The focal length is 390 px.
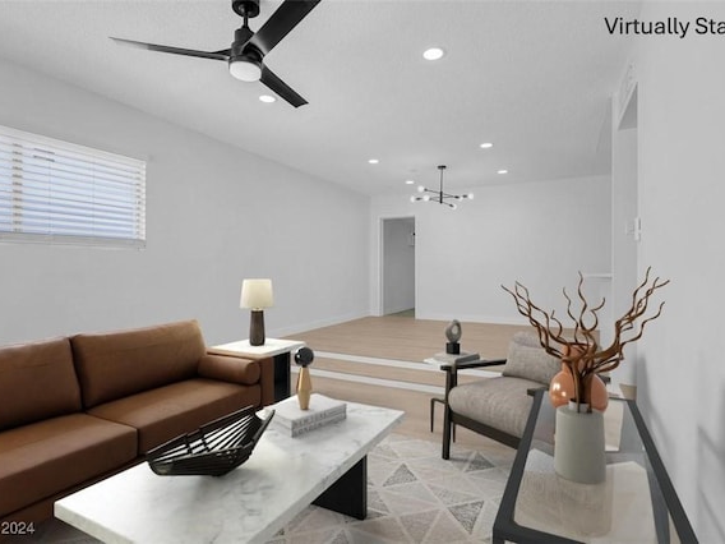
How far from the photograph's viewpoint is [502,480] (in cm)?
211

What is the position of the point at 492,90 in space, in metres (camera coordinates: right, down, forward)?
(1.16, -1.62, 3.47)

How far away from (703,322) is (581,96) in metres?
3.10

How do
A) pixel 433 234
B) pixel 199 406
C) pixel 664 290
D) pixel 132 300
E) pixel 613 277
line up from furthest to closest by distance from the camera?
pixel 433 234, pixel 132 300, pixel 613 277, pixel 199 406, pixel 664 290

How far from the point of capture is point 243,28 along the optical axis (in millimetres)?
2206

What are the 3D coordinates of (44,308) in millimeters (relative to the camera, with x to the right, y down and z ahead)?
(-2691, 307, 3384)

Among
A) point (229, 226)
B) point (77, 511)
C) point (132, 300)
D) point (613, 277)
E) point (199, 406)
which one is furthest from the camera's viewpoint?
point (229, 226)

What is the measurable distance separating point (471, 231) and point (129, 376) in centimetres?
666

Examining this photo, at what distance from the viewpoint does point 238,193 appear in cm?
537

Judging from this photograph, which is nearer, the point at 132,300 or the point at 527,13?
the point at 527,13

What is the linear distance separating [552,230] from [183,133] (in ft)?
20.3

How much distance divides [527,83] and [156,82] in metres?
3.23

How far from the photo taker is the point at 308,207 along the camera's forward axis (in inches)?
270

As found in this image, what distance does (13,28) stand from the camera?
108 inches

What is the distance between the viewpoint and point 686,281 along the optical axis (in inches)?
55.8

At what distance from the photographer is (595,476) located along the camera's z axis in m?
1.03

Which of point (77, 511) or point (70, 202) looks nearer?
point (77, 511)

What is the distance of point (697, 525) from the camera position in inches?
48.8

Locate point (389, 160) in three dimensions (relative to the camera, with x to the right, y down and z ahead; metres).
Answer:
(0.42, -1.67, 5.85)

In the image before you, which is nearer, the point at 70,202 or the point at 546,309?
the point at 70,202

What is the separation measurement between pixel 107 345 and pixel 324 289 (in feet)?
16.3

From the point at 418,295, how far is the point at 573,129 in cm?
463

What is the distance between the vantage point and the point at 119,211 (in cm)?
399
